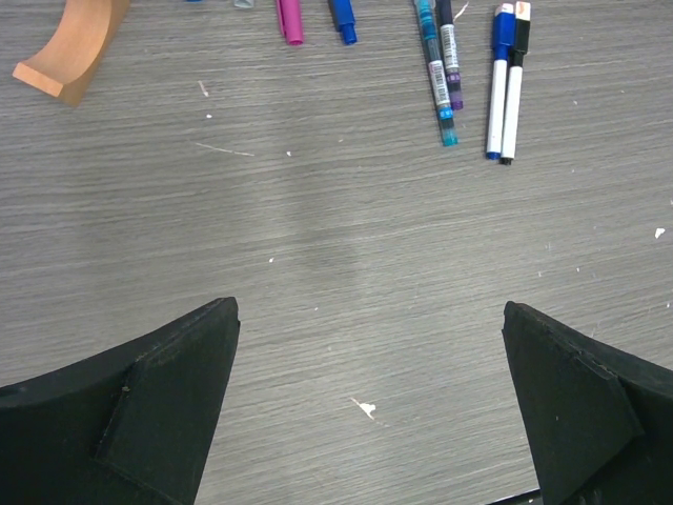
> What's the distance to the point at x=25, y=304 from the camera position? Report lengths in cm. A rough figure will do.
30
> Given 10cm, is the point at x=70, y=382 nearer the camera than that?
Yep
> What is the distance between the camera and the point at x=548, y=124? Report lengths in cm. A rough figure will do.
34
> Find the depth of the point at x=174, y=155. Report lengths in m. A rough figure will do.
0.30
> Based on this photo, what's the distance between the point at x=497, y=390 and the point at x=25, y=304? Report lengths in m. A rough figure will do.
0.33
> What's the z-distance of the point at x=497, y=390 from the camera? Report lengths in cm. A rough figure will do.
34
